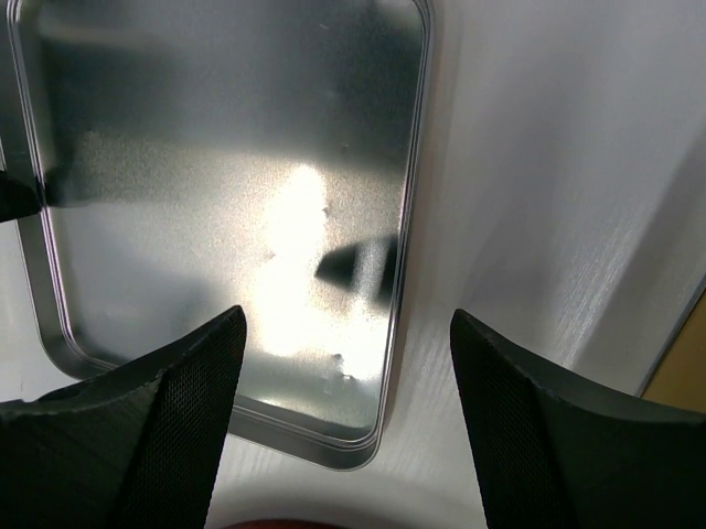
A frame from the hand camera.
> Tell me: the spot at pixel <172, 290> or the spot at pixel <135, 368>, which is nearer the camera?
spot at pixel <135, 368>
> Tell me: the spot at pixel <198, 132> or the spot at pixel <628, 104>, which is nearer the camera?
spot at pixel <628, 104>
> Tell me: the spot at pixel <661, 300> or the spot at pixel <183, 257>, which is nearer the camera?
spot at pixel <661, 300>
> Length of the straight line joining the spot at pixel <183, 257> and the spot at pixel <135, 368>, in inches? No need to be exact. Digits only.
4
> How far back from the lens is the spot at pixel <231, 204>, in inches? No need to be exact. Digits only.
7
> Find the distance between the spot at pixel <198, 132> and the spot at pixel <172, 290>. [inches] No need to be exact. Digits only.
3
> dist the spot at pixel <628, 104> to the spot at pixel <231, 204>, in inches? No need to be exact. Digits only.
6
